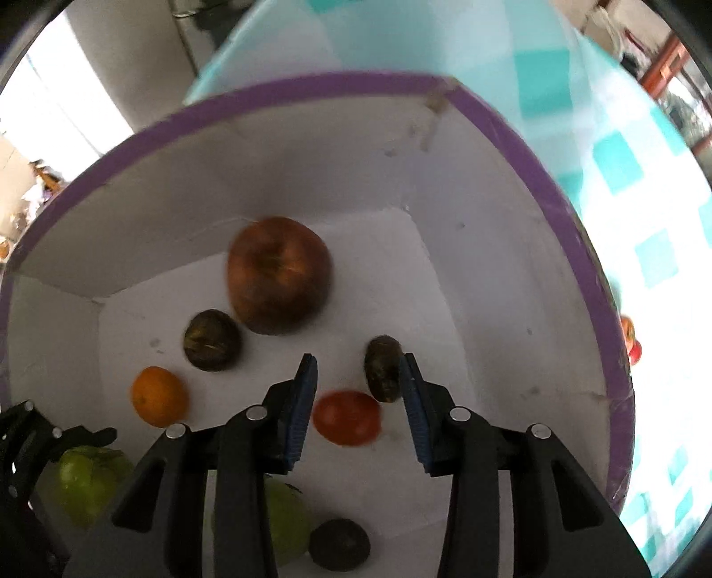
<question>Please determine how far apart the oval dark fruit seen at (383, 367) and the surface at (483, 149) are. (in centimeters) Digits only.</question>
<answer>11.6</answer>
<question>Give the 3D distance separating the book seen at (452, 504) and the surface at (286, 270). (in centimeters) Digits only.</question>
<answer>not visible</answer>
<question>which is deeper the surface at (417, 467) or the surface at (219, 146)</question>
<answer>surface at (417, 467)</answer>
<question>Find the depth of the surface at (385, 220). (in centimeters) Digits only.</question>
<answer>19.3</answer>
